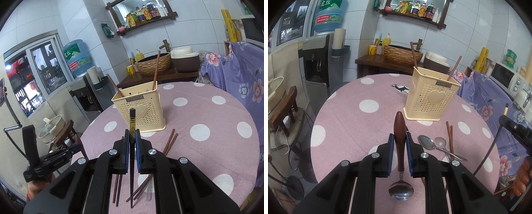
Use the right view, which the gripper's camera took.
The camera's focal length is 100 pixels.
Query: distance from camera to the basket @ (431, 97)?
Result: approximately 0.270 metres
Query: ok so the spoon @ (399, 140) and pixel (365, 62), which one is further away from the camera in this shot
Result: pixel (365, 62)
Query: How far off is pixel (355, 76) from whoever took this picture?
Result: approximately 0.901 metres
Query: When you look at this photo, can you tell me which of the two, pixel (424, 62) or pixel (380, 189), is positioned farther away from the camera that took it?
Result: pixel (424, 62)
Query: Which is further into the scene, pixel (391, 76) or pixel (467, 79)?
Result: pixel (467, 79)
Query: dist the spoon @ (399, 140) to pixel (467, 79)?
Result: approximately 0.984 metres
Query: How far away does pixel (340, 124) sit from the point where this was shot?
Result: approximately 0.243 metres
Query: How distant is pixel (340, 124) from the basket @ (431, 97)?
Result: approximately 0.264 metres
